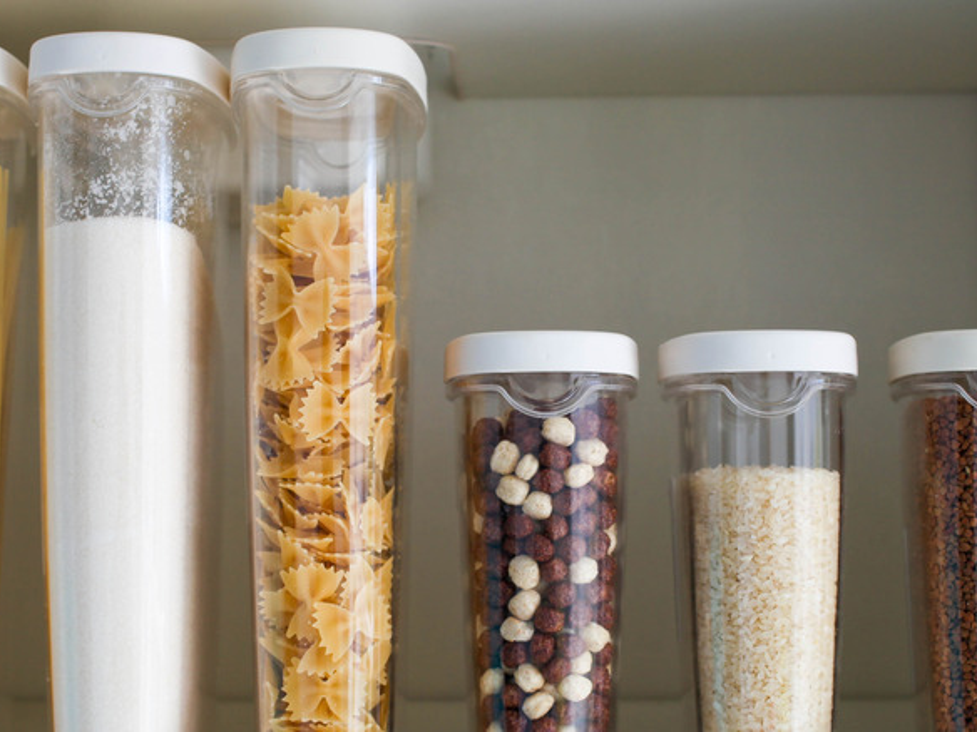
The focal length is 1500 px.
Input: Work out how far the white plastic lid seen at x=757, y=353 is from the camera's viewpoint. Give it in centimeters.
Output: 73.5cm from the camera.
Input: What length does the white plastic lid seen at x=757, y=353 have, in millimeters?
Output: Around 97mm long.
